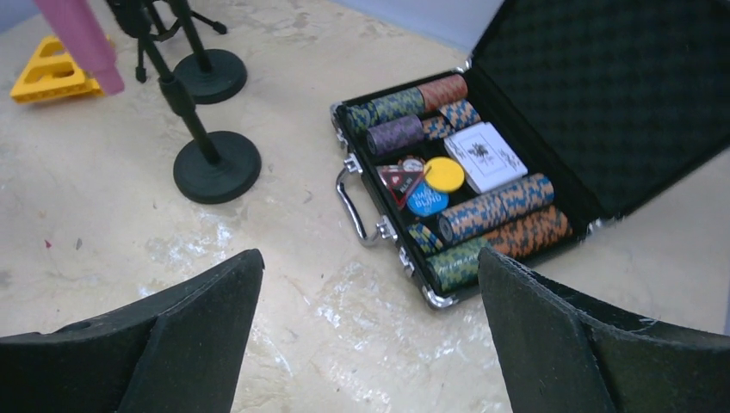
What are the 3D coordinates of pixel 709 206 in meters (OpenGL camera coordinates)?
(0.435, 0.007, -0.476)

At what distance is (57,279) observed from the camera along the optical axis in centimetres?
41.2

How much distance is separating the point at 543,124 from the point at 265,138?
0.367m

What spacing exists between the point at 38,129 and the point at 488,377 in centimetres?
66.5

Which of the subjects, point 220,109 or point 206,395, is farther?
point 220,109

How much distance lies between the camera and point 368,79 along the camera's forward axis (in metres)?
0.581

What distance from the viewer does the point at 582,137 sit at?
16.96 inches

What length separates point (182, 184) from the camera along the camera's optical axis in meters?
0.462

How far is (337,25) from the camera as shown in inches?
25.53

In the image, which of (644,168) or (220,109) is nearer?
(644,168)

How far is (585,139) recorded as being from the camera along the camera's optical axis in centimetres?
42.7

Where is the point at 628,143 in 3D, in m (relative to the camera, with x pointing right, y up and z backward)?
(0.270, 0.072, -0.390)

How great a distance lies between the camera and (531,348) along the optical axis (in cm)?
10.8

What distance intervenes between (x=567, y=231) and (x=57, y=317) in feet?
1.825

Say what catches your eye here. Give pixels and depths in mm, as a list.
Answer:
- card deck (482, 155): 474 mm

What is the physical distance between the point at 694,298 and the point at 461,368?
0.922 ft

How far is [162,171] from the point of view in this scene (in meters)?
0.486

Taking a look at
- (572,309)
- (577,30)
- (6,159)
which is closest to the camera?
(572,309)
